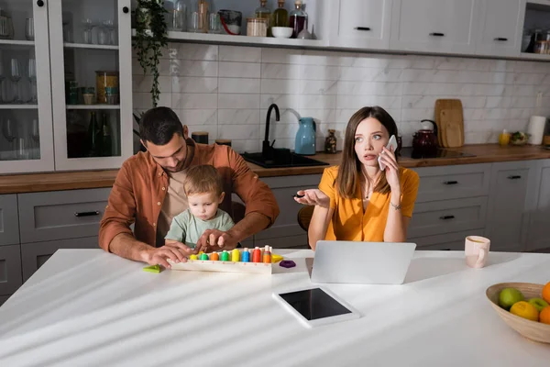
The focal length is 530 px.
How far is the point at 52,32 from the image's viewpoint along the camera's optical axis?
262 cm

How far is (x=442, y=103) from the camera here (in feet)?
14.0

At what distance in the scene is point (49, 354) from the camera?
3.69 ft

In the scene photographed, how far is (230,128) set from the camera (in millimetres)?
3514

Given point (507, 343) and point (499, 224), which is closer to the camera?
point (507, 343)

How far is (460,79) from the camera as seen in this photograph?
435 cm

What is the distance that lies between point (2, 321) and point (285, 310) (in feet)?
2.28

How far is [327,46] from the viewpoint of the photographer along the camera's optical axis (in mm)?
3395

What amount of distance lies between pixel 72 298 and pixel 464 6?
11.2 ft

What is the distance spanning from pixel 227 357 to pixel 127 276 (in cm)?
55

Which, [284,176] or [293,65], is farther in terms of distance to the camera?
[293,65]

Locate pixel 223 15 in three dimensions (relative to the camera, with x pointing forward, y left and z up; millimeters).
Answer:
(3207, 316, 1026)

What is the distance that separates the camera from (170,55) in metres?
3.25

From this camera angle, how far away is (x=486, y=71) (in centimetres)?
445

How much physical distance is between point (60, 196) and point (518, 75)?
392cm

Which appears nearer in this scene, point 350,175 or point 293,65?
point 350,175

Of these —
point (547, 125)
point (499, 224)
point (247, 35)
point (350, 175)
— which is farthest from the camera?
point (547, 125)

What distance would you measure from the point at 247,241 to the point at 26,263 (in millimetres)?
1157

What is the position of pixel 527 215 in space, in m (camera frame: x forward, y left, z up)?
(4.12, -1.98, -0.25)

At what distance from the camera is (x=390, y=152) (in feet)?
5.92

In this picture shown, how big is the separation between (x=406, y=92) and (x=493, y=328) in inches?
120

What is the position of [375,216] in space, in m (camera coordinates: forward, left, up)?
(2.01, -0.38, -0.13)

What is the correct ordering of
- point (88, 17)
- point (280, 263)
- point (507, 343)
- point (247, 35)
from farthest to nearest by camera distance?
point (247, 35) > point (88, 17) > point (280, 263) > point (507, 343)
